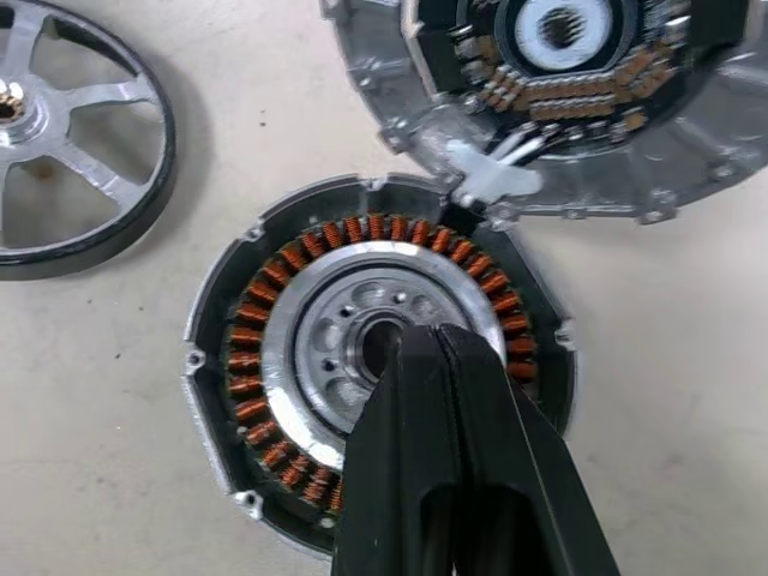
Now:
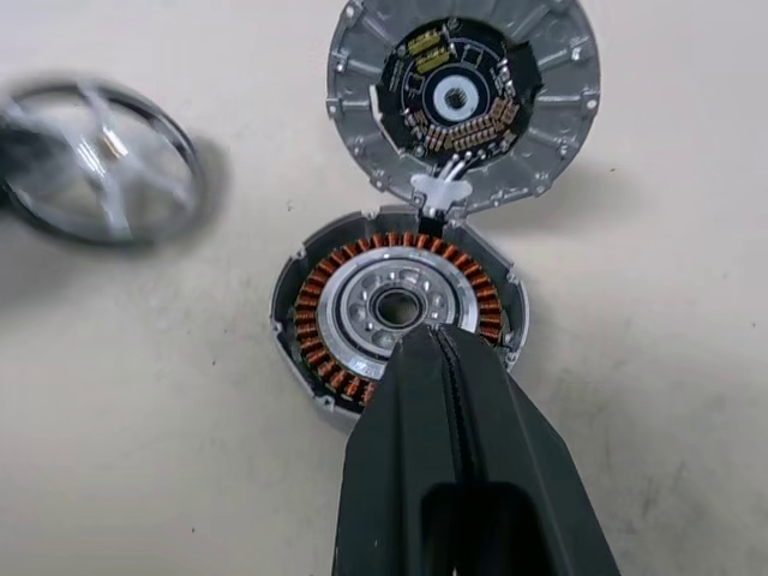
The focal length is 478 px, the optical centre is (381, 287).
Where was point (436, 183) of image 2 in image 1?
[485, 161]
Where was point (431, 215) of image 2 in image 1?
[464, 204]
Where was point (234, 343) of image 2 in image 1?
[150, 333]
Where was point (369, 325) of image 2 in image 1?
[333, 369]
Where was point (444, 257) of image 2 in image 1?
[469, 274]
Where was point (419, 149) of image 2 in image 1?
[470, 100]
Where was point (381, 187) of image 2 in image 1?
[395, 146]
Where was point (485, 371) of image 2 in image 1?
on the gripper
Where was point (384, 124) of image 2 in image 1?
[421, 44]
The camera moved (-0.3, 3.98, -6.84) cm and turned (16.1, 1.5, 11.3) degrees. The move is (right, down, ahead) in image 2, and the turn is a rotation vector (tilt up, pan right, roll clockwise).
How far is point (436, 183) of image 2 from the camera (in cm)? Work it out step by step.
Same point in image 1: (485, 161)
Lens distortion: small
Without the rotation = (485, 161) rotated by (-16.1, -1.5, -11.3) degrees = (456, 282)
Disparity in y = 282 − 183 = 99 px
Pixels from centre = 282 − 287 = -5 px
Depth = (focal length × move down − pixels from centre × move ahead) / disparity = (478 × 3.98 − (-5) × (-6.84)) / 99 = (1902.44 − 34.2) / 99 = 1868.24 / 99 = 18.9 cm
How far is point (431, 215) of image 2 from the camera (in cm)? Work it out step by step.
Same point in image 1: (464, 204)
Lens distortion: small
Without the rotation = (464, 204) rotated by (-16.1, -1.5, -11.3) degrees = (446, 325)
Disparity in y = 325 − 215 = 110 px
Pixels from centre = 325 − 287 = 38 px
Depth = (focal length × move down − pixels from centre × move ahead) / disparity = (478 × 3.98 − 38 × (-6.84)) / 110 = (1902.44 − (-259.92)) / 110 = 2162.36 / 110 = 19.7 cm
